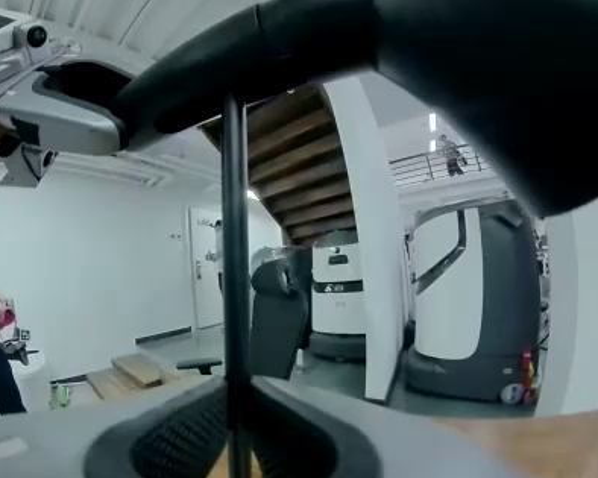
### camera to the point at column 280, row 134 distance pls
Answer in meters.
About 2.28 meters

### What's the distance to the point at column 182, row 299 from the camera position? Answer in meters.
About 3.10 meters

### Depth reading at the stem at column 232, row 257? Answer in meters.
About 0.10 meters

